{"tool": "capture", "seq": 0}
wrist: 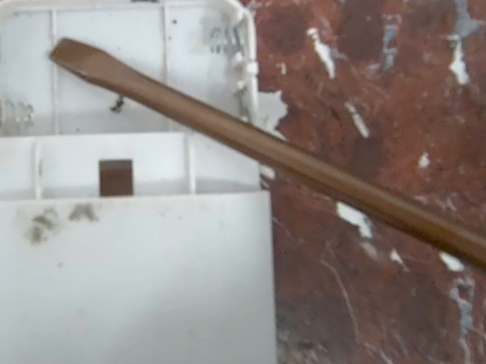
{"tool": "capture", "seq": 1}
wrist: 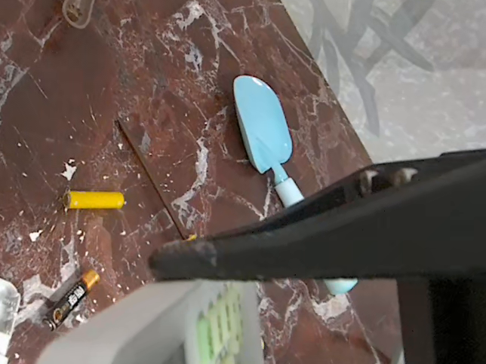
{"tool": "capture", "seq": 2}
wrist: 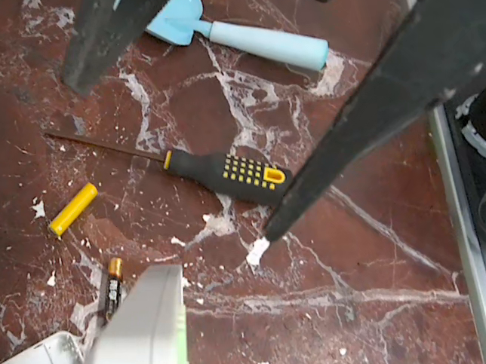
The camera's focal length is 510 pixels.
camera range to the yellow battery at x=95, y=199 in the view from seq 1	0.323 m
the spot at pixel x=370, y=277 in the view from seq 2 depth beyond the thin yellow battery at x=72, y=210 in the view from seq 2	0.055 m
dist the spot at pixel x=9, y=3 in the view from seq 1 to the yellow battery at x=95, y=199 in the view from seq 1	0.143 m
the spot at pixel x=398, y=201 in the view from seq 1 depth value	0.110 m
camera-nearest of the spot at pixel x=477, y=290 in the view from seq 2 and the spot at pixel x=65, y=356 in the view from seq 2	The spot at pixel x=65, y=356 in the view from seq 2
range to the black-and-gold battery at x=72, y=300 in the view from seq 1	0.289 m
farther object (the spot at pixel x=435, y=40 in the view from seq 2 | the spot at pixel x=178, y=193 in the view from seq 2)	The spot at pixel x=178, y=193 in the view from seq 2
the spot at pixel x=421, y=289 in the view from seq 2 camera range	0.402 m
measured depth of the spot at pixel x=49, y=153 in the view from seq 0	0.082 m
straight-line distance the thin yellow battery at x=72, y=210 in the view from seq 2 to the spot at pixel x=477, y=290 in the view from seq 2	0.293 m
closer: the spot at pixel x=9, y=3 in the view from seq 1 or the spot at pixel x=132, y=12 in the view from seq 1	The spot at pixel x=9, y=3 in the view from seq 1
